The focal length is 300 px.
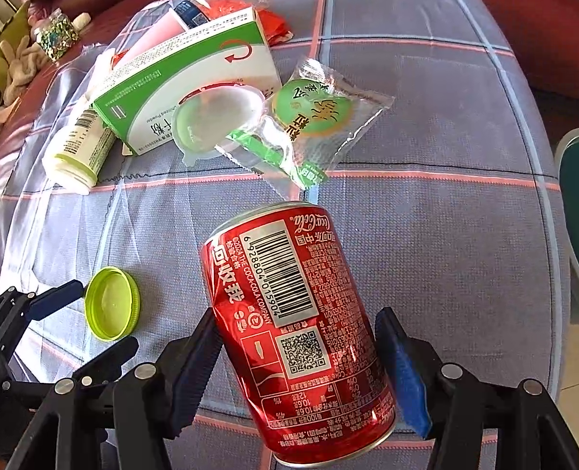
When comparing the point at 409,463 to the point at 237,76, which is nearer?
the point at 409,463

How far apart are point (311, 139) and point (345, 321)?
11.1 centimetres

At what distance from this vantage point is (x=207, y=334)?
0.317 ft

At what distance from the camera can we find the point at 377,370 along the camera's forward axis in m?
0.093

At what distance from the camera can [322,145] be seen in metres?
0.164

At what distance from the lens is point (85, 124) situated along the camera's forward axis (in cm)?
21.1

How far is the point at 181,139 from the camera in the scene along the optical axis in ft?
0.647

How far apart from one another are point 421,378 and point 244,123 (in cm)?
18.5

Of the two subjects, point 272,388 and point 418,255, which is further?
point 418,255

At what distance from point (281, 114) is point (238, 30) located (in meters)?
0.068

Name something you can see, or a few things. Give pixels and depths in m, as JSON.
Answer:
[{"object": "red aluminium cola can", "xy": [299, 329], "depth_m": 0.088}, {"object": "checked tablecloth", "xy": [424, 228], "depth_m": 0.159}]

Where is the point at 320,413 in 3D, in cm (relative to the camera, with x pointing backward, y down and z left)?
(-8.1, 5.7, -0.9)

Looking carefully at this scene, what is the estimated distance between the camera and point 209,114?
0.656ft

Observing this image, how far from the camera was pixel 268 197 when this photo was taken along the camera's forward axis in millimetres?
190

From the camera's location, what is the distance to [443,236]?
0.154 metres

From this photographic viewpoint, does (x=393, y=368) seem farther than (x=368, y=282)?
No

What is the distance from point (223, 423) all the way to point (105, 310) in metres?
0.124

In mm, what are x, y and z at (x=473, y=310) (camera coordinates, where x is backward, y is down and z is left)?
(-137, 42, -101)
